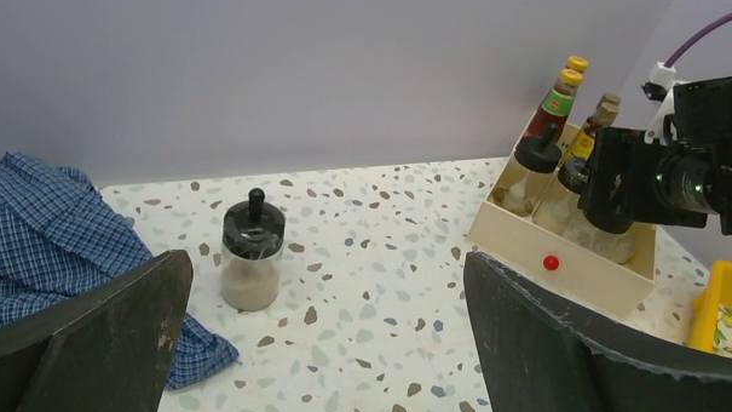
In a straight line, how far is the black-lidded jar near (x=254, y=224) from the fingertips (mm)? The gap is 328 mm.
